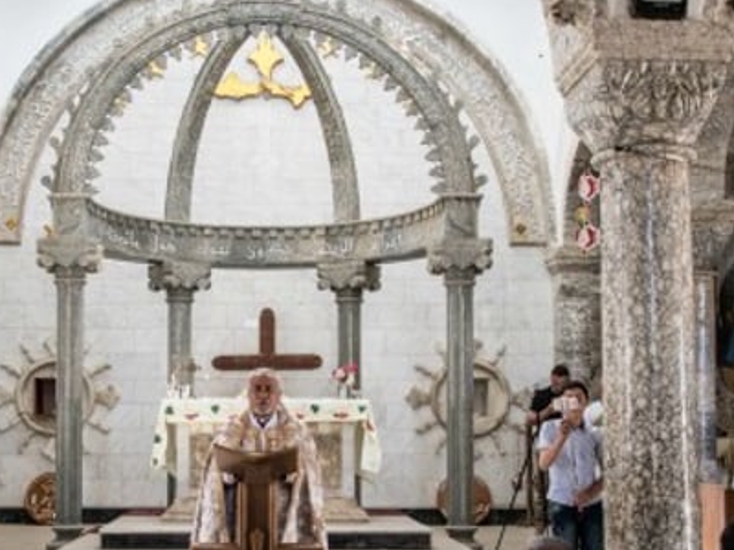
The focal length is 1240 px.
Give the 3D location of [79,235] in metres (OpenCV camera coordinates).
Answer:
(-2.84, -0.40, 12.20)

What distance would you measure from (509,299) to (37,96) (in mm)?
6584

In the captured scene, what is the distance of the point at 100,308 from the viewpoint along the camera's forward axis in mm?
16406

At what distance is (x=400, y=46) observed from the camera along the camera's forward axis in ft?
46.5

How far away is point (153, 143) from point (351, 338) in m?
4.81

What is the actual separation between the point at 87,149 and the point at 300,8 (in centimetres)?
255

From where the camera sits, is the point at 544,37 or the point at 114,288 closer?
the point at 544,37

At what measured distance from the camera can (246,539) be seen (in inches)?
222

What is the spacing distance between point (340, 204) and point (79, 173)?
3.40 m

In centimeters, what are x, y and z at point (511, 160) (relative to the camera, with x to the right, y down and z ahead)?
(159, -127, 1440)

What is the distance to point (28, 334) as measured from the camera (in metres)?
15.8

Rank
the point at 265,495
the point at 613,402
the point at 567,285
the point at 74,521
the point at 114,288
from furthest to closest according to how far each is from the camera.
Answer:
the point at 114,288, the point at 567,285, the point at 74,521, the point at 613,402, the point at 265,495

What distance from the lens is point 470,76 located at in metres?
14.4

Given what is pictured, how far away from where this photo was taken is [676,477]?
7125mm

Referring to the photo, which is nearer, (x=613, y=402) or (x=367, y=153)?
(x=613, y=402)

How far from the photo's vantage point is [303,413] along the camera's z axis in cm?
1169

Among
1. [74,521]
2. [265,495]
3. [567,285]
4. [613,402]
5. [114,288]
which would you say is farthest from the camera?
[114,288]

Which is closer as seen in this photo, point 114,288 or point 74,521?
point 74,521

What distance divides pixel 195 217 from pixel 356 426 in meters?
5.90

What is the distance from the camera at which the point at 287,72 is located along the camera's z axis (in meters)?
17.6

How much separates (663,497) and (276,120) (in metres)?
11.3

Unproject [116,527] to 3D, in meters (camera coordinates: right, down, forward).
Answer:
(-2.20, 2.22, 10.71)

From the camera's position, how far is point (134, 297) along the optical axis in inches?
652
